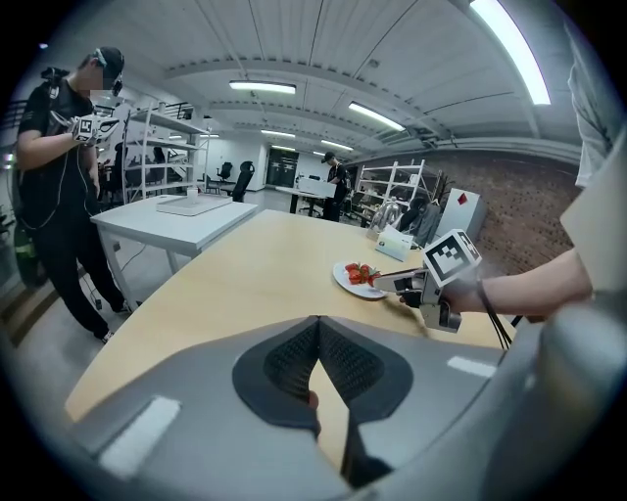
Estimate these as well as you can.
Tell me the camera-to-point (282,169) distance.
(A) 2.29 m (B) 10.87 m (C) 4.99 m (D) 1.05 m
(C) 4.99 m
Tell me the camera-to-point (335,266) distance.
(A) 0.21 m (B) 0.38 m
(B) 0.38 m
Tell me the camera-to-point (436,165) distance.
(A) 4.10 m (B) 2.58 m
(B) 2.58 m
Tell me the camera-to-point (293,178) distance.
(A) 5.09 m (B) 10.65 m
(A) 5.09 m
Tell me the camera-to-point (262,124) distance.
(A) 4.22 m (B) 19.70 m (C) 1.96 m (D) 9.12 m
(A) 4.22 m
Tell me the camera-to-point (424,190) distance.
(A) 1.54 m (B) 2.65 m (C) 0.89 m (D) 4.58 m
(B) 2.65 m
